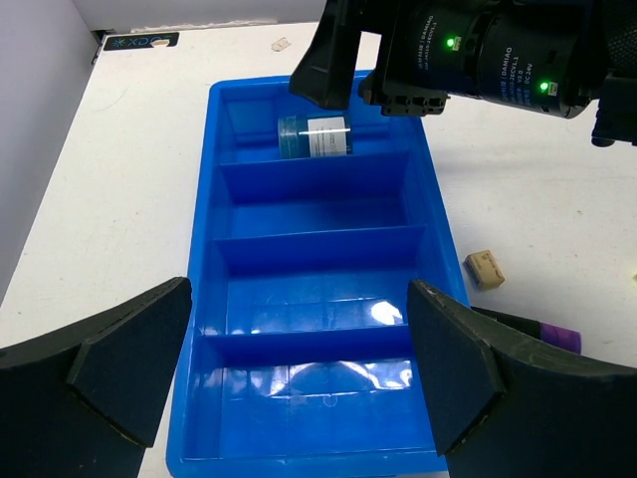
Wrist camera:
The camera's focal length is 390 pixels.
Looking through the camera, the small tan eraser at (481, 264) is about 36 cm away.
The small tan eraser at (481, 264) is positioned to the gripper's right.
